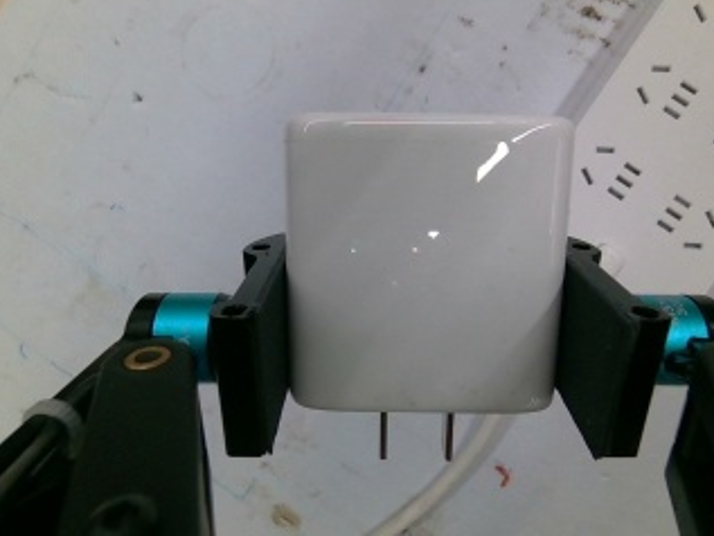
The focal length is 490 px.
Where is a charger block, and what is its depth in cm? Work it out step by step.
Position in the image: (429, 192)
Edges: (425, 411), (430, 116)
Size in pixels = sqrt((430 - 425)^2 + (411 - 116)^2) = 295 px
Physical size ≈ 5.5 cm
Depth = focal length * physical size / size in pixels = 490 * 5.5 / 295 = 9.1 cm
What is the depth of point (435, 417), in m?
0.24
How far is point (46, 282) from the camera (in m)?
0.26
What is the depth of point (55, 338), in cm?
26.0
